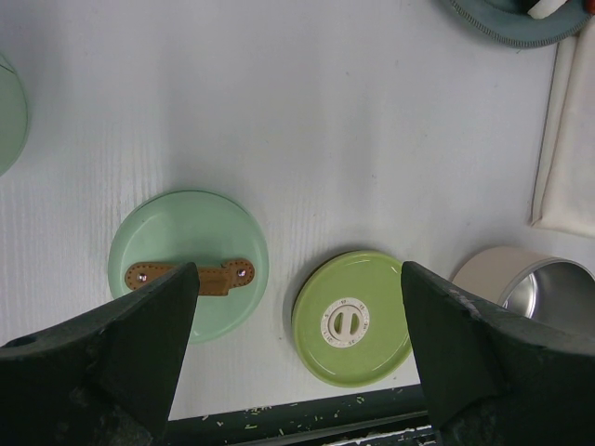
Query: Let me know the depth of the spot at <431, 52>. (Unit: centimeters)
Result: 29.3
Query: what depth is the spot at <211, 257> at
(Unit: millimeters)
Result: 243
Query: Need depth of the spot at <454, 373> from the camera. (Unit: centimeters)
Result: 9.5
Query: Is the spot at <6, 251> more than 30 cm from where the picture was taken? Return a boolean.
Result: false
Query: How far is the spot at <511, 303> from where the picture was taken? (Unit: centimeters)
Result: 34.1
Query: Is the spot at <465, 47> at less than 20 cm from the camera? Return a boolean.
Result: false
